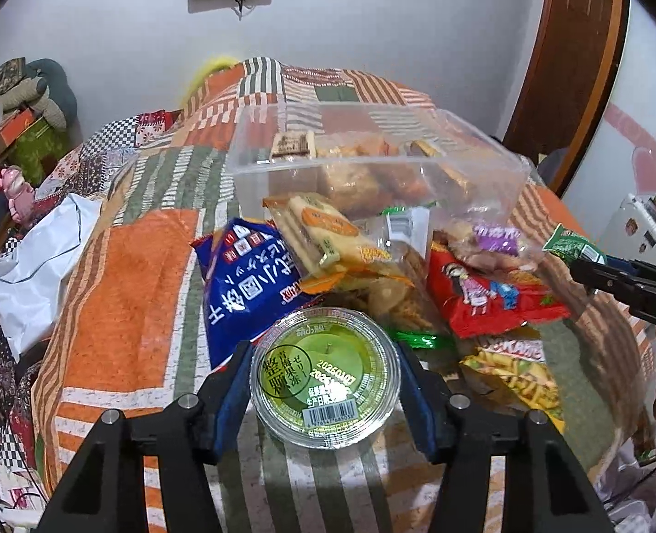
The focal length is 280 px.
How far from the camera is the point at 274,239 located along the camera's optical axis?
0.154 meters

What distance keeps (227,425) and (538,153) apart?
234.2 centimetres

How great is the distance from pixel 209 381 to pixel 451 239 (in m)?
0.159

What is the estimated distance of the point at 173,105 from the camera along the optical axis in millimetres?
1183

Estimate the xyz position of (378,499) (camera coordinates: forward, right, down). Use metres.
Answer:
(0.096, 0.024, 0.108)

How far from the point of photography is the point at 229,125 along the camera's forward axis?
17.39 inches

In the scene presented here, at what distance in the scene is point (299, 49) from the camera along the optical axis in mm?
1167

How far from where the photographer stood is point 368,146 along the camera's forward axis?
0.237 metres

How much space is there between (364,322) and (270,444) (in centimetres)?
7.8

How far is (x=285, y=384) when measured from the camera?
0.313 feet

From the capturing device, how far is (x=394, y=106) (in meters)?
0.289

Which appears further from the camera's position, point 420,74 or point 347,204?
point 420,74

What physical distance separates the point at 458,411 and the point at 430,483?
71 millimetres

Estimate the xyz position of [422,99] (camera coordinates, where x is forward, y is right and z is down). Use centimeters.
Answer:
(62.8, 25.2, -44.5)

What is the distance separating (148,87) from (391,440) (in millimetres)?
1693

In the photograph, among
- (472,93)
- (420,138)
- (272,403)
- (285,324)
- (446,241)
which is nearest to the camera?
(272,403)

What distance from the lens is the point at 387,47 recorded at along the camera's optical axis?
124.3cm

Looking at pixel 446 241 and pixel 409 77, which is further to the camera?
pixel 409 77

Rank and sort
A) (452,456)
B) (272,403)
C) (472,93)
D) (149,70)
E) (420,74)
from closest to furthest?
(452,456)
(272,403)
(149,70)
(420,74)
(472,93)

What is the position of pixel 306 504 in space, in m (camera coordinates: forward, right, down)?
(0.096, -0.010, 0.110)

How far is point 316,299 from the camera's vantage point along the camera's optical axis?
0.149 metres

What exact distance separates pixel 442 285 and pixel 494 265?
33 millimetres

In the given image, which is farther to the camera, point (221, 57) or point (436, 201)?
point (221, 57)
